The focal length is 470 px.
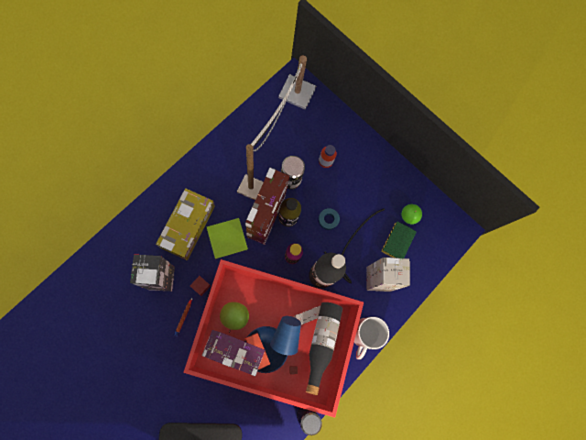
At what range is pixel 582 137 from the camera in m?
2.306

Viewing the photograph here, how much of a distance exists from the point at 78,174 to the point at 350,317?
140.8cm

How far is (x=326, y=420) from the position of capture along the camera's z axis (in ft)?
6.297

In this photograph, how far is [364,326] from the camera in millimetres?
1367

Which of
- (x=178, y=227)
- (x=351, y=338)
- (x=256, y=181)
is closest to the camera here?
(x=351, y=338)

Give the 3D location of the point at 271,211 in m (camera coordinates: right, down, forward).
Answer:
(-0.055, -0.022, 1.216)

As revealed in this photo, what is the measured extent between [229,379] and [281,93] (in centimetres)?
87.0

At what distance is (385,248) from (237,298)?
457 mm

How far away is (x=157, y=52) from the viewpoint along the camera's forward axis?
2.235 m

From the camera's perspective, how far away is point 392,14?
238.3cm

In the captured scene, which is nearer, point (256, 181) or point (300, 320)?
point (300, 320)

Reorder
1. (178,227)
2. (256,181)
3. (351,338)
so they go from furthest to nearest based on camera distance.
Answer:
(256,181)
(178,227)
(351,338)

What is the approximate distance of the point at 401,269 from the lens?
1223 millimetres

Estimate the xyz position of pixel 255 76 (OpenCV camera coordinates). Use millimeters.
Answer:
(-176, -682, 2246)

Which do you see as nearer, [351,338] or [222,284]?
[351,338]

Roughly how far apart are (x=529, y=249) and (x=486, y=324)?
0.406 metres

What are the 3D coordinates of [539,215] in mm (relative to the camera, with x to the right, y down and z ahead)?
(1147, -19, 2194)

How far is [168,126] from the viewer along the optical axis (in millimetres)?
2156

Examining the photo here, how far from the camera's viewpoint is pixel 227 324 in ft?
4.186

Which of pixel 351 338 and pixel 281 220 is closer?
pixel 351 338

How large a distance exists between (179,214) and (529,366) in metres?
1.639

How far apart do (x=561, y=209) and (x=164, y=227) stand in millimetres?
1831

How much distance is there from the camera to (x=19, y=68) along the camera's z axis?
2164 mm
